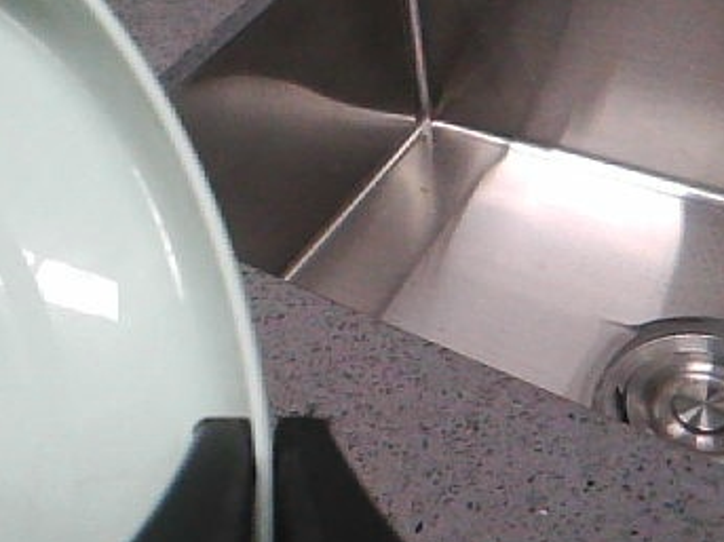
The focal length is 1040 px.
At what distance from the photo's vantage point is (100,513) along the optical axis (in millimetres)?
138

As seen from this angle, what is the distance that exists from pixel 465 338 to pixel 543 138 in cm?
18.9

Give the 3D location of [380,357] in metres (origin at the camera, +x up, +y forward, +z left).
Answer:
(-0.034, 0.416, -0.007)

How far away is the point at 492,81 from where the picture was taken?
0.784 meters

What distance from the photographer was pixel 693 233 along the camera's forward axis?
72.6cm

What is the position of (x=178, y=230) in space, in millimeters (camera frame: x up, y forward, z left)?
(5, 141, 25)

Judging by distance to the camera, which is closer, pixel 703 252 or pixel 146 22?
pixel 146 22

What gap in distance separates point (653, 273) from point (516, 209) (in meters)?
0.108

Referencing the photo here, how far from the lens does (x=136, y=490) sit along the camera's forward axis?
13.8cm

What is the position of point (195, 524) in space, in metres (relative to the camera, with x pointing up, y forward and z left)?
(-0.022, 0.090, 0.014)

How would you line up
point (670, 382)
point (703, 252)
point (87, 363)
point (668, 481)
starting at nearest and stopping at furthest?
point (87, 363) → point (668, 481) → point (670, 382) → point (703, 252)

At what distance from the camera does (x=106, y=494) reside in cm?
13.9

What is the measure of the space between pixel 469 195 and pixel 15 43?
0.652m

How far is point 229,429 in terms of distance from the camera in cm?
11.0

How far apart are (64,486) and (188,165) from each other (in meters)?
0.048

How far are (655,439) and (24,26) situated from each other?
0.290 m

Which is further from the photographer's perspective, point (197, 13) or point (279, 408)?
point (197, 13)

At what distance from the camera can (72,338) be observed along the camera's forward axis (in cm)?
14.4

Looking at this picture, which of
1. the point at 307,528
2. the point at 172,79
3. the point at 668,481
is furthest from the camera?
the point at 172,79

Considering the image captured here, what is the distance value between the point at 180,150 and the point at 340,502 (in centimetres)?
5.2

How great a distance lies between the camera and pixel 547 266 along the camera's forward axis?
0.729 meters

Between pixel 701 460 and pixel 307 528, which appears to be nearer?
pixel 307 528

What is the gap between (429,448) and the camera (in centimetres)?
38.4
